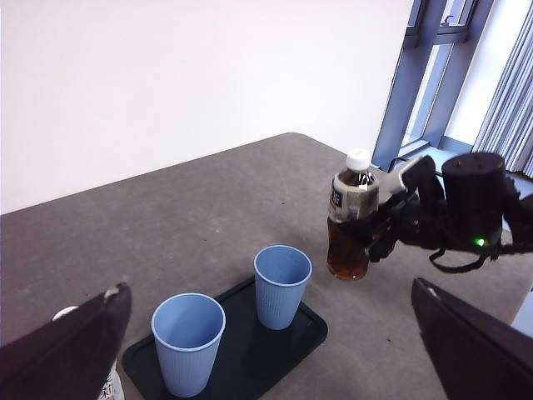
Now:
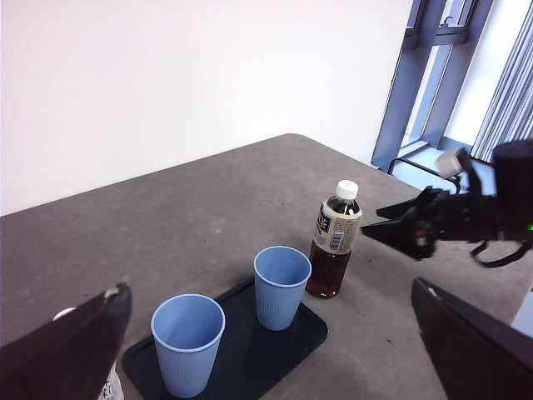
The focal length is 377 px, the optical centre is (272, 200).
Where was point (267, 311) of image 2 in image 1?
[268, 310]
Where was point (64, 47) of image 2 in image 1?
[64, 45]
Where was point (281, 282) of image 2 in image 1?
[281, 281]
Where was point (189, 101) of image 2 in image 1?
[189, 100]
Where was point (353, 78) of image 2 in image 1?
[354, 78]
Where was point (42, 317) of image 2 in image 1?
[42, 316]
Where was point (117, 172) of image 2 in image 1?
[118, 171]
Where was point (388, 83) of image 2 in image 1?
[388, 83]
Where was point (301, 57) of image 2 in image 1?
[302, 57]
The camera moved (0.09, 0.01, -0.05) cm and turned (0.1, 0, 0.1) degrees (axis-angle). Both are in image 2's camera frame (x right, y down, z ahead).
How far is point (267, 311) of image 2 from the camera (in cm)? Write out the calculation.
In image 1: (268, 310)
Lens distortion: small
Corrected for the turn = (268, 310) rotated by (-0.1, 0, -0.1) degrees = (268, 311)
Parallax in x = 268 - 267 = 1 px, too small to triangulate
Depth: about 55.6 cm
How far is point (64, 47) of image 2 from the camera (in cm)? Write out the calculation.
In image 1: (64, 45)
Lens distortion: small
Corrected for the turn = (64, 45) rotated by (-0.1, 0, -0.1) degrees = (64, 46)
Parallax in y = 46 - 47 = -1 px, too small to triangulate
Depth: about 67.2 cm
